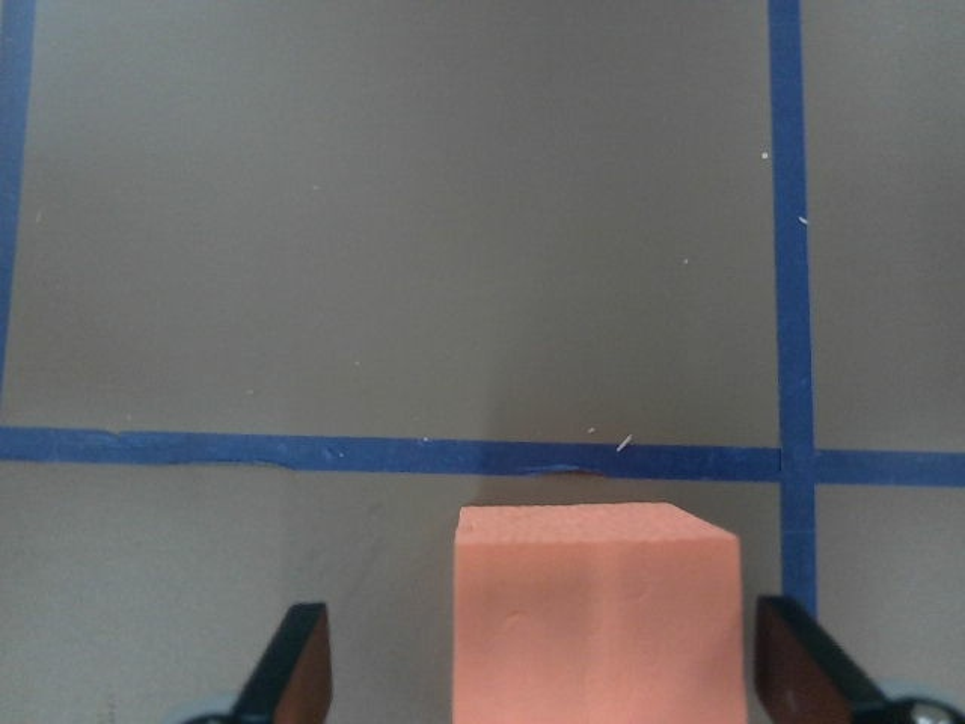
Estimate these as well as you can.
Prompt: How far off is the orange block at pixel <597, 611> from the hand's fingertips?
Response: My estimate: 3.0 centimetres.

